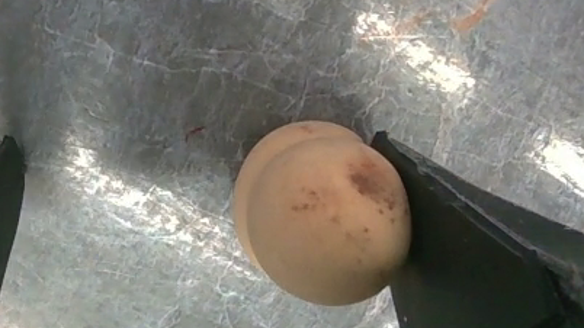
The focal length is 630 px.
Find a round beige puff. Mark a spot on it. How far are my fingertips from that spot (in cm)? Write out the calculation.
Where the fingertips would meet: at (193, 152), depth ~ 15.0 cm
Round beige puff: at (321, 211), depth ~ 11.7 cm
Forward = object depth - fingertip depth = 11.7 - 15.0 = -3.3 cm
Right of the fingertips ~ 2.4 cm
Down from the fingertips ~ 0.7 cm
Straight-line distance = sqrt(forward**2 + right**2 + down**2) = sqrt((-3.3)**2 + 2.4**2 + 0.7**2) = 4.1 cm
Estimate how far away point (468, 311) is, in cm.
9.5
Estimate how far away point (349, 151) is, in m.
0.124
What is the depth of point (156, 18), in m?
0.144
